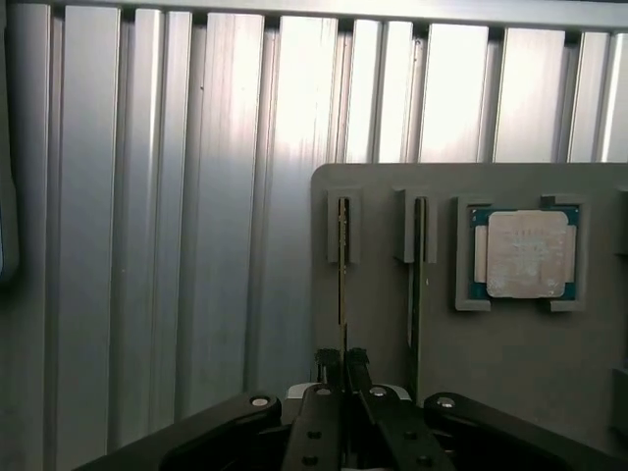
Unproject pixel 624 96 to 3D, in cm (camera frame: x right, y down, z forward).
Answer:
(16.6, -7.7, 20.4)

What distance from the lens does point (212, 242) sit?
218 millimetres

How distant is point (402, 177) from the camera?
20.4 cm

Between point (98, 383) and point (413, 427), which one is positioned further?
point (98, 383)

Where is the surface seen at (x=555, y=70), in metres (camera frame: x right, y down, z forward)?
(0.130, -0.091, 0.204)

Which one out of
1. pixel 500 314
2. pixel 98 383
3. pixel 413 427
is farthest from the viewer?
pixel 98 383

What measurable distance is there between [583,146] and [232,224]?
0.641ft

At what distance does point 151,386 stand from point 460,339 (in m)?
0.177

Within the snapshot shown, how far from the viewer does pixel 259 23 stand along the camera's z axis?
0.210m

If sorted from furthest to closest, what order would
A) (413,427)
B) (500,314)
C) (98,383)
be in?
1. (98,383)
2. (500,314)
3. (413,427)

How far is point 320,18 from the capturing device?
0.688 feet

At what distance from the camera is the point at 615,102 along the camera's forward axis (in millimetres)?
204

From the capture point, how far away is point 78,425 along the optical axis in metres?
0.228

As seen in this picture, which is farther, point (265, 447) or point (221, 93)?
point (221, 93)

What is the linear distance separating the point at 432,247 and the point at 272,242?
0.086 metres

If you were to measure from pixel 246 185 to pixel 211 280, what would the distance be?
0.057m

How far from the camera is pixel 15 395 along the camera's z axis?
228 mm

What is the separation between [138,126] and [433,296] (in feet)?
0.614

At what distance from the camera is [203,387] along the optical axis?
0.223 metres

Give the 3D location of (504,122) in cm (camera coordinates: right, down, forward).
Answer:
(10.3, -6.4, 20.7)

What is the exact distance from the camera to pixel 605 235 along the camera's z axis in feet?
0.656

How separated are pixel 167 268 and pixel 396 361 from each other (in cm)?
13.8
